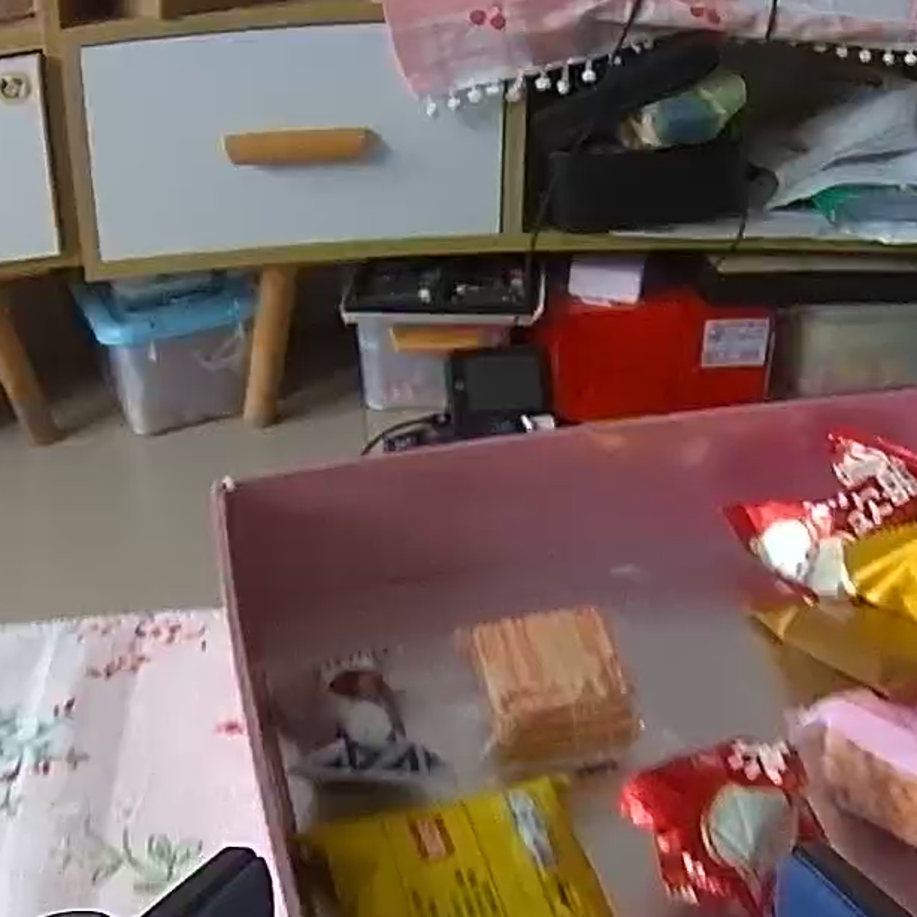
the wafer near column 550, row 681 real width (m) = 0.035
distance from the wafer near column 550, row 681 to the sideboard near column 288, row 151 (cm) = 74.0
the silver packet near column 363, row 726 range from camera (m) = 0.257
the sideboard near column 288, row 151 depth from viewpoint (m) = 0.863
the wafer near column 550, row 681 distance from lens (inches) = 10.7
